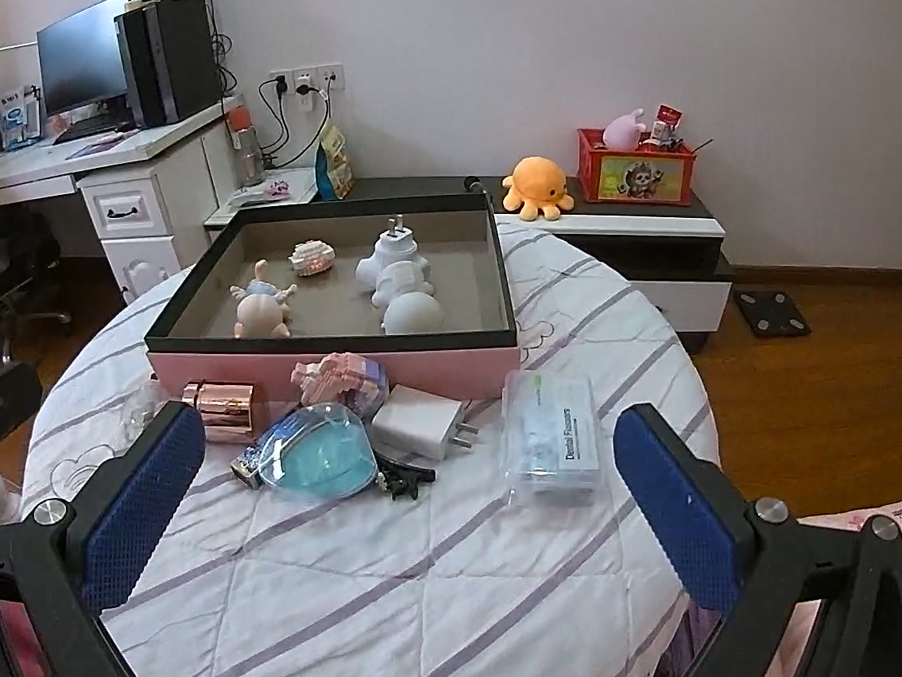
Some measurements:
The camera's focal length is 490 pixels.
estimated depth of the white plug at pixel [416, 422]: 30.4 cm
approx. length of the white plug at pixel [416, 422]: 6.7 cm
